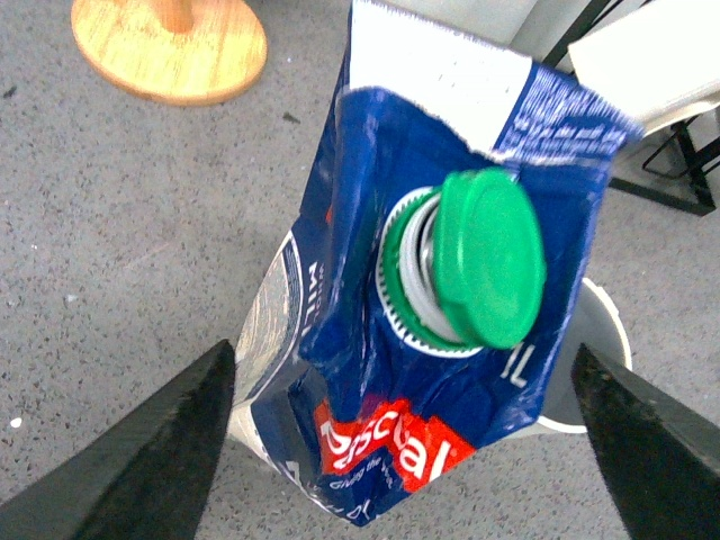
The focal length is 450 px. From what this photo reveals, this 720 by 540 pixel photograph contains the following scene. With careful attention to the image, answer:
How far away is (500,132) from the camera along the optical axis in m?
0.084

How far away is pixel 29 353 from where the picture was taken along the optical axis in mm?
218

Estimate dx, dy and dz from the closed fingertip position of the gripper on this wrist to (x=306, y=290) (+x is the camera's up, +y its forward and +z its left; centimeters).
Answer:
(1.4, 5.3, 2.8)

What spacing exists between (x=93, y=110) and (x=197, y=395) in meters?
0.281

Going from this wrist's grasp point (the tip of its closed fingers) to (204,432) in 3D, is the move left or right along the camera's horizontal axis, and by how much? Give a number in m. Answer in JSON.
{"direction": "left", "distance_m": 0.039}

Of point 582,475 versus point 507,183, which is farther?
point 582,475

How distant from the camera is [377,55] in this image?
7.8 cm

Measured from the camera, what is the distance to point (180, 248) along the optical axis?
0.872 feet

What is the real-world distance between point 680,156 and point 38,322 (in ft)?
1.954

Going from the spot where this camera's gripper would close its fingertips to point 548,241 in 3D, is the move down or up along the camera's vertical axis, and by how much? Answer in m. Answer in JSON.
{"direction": "up", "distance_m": 0.025}

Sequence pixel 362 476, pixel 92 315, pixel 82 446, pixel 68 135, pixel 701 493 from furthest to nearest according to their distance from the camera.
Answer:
pixel 68 135 > pixel 92 315 > pixel 82 446 > pixel 362 476 > pixel 701 493

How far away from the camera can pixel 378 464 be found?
0.099 m

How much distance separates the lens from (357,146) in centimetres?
7.5

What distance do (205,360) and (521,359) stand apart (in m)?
0.061

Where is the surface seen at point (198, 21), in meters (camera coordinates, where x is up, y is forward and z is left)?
(0.191, 0.333, 0.120)

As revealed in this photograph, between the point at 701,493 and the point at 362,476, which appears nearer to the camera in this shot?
the point at 701,493

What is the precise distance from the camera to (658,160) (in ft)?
1.533

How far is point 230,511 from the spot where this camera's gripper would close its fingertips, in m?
0.168

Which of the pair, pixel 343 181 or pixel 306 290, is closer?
pixel 343 181

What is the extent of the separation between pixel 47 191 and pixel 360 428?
0.259m

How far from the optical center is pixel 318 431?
0.093 metres

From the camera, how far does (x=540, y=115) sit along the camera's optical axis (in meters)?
0.087

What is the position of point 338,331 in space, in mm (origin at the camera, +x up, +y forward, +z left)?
(-9, 73, 3)

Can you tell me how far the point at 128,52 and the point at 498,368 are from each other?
330mm

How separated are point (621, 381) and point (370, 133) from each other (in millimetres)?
66

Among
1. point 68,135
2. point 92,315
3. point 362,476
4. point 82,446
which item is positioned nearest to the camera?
point 362,476

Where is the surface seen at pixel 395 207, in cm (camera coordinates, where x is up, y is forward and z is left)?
(1.2, 8.0, -0.6)
